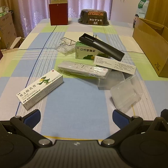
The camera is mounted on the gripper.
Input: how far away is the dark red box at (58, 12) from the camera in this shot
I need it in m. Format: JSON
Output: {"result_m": 0.54}
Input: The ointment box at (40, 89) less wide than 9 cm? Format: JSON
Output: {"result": true}
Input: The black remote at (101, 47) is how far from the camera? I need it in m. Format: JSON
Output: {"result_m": 0.32}
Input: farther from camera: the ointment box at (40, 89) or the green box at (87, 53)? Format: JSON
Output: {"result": "green box"}
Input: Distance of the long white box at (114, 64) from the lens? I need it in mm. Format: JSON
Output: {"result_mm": 282}
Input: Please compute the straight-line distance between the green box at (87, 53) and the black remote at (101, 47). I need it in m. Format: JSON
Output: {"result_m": 0.06}
